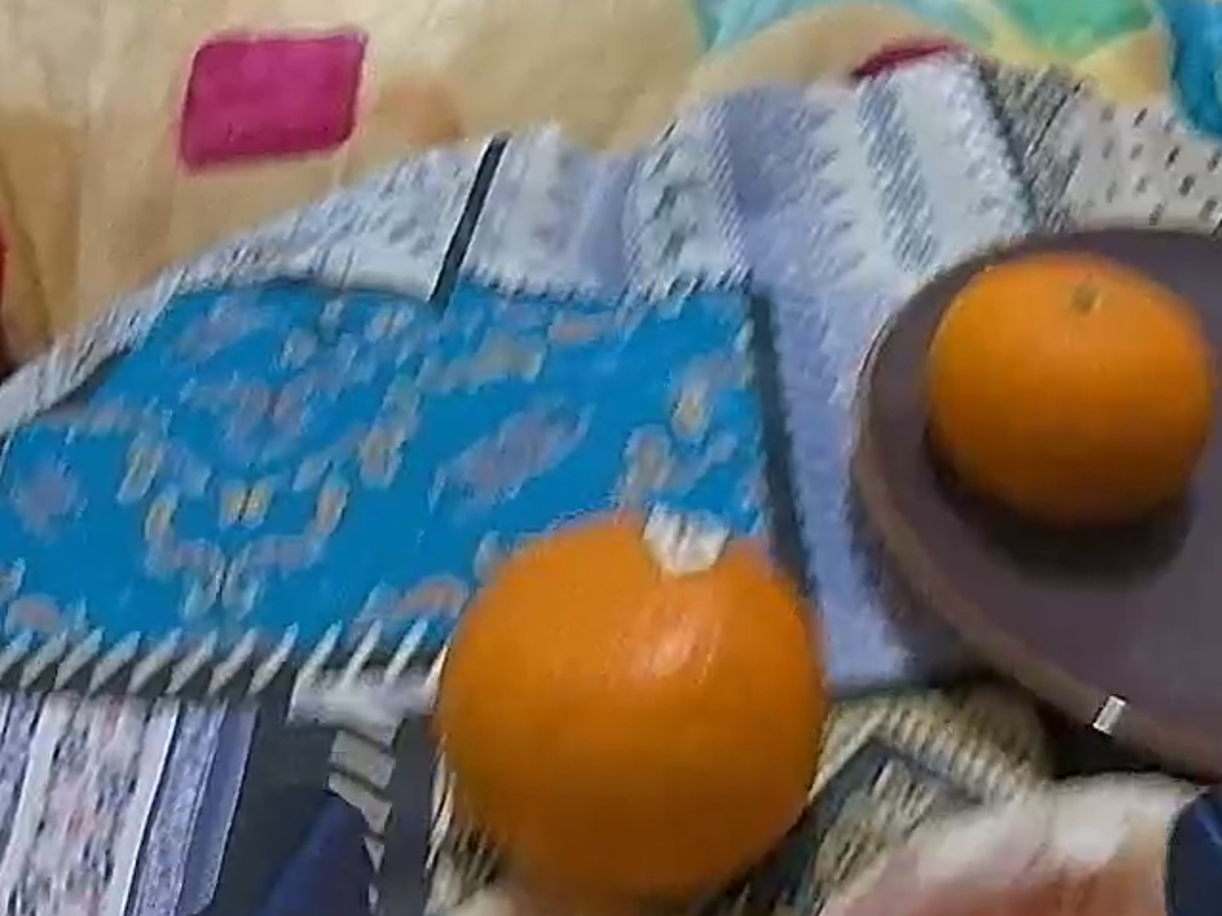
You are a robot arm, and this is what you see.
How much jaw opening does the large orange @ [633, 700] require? approx. 62 millimetres
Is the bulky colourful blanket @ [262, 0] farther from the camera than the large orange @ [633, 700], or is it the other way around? the bulky colourful blanket
